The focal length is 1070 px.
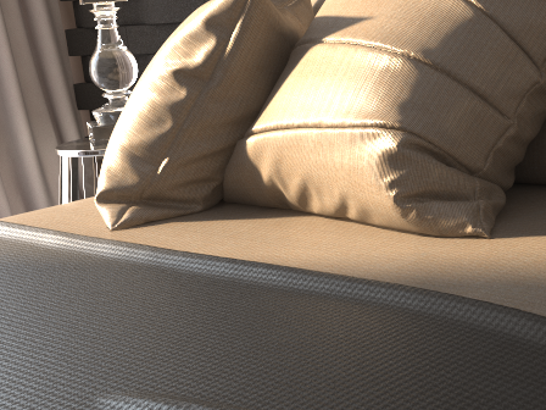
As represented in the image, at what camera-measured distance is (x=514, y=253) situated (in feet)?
4.37

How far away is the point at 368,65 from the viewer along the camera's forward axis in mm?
1569

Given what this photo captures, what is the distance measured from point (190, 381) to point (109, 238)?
2.56ft

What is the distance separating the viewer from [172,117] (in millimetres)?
1821

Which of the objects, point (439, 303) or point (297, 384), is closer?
point (297, 384)

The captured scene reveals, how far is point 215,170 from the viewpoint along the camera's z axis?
1856mm

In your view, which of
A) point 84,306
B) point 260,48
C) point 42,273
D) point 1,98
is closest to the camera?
point 84,306

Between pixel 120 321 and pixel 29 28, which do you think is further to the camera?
pixel 29 28

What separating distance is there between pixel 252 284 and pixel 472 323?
325mm

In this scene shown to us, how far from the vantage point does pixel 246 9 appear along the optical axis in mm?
1732

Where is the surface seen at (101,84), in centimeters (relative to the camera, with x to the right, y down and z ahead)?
(-45, -32, 307)

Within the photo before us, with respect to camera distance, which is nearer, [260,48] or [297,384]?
[297,384]

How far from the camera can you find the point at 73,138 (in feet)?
13.7

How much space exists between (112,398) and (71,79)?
336cm

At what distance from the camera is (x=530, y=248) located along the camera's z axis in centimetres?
134

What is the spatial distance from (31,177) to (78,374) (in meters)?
3.03

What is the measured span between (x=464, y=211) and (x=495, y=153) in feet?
0.45

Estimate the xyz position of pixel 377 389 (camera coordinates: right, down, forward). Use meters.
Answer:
(0.09, 0.16, 0.92)

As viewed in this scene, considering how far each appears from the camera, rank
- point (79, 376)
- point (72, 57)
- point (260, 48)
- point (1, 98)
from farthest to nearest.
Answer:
1. point (72, 57)
2. point (1, 98)
3. point (260, 48)
4. point (79, 376)

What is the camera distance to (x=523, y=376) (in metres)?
0.92

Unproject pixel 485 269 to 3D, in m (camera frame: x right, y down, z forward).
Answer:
(0.25, 0.08, 1.28)

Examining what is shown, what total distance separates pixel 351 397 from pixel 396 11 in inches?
32.5

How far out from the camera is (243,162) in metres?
1.79
